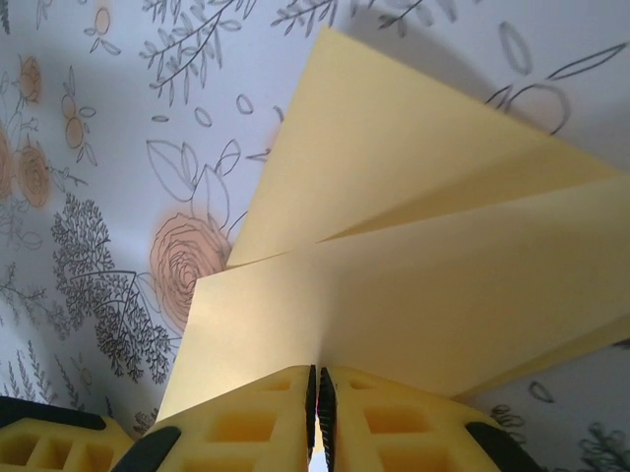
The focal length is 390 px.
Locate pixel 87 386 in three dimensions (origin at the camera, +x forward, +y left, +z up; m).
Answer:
(0.166, 0.101, -0.066)

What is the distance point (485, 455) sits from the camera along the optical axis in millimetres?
54

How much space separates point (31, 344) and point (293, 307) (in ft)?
0.575

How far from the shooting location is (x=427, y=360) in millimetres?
78

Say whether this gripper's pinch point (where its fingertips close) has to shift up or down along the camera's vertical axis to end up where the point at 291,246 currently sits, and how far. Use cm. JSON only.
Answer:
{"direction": "up", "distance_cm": 3.3}

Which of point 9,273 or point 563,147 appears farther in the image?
point 9,273

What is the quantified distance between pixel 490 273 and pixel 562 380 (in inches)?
0.86

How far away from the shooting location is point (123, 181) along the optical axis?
13.0cm

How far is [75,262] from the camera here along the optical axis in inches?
6.17

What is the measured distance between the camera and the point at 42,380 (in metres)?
0.192

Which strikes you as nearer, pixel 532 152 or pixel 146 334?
pixel 532 152

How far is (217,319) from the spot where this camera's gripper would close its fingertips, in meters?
0.037

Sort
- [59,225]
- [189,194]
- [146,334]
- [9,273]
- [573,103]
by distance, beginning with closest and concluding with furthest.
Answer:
[573,103] → [189,194] → [146,334] → [59,225] → [9,273]

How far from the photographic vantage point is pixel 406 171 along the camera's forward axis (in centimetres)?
7.7

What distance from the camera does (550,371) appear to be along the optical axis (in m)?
0.067

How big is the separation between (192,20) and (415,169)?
0.075 metres

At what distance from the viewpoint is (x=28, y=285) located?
0.186 meters

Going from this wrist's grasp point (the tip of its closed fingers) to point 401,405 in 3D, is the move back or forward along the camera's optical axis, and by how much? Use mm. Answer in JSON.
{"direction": "back", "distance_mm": 23}

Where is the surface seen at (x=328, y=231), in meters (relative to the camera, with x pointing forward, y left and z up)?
(0.088, -0.002, 0.001)

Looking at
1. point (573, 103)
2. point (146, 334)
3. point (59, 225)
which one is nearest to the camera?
point (573, 103)

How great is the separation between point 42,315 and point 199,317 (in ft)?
0.386

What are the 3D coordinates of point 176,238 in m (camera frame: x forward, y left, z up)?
(0.119, 0.044, -0.001)

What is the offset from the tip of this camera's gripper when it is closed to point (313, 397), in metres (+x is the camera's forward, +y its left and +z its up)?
(-0.012, 0.002, 0.001)

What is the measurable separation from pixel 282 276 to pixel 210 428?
0.041m

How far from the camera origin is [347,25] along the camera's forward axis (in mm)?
79

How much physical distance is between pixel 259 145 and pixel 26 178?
0.139 meters
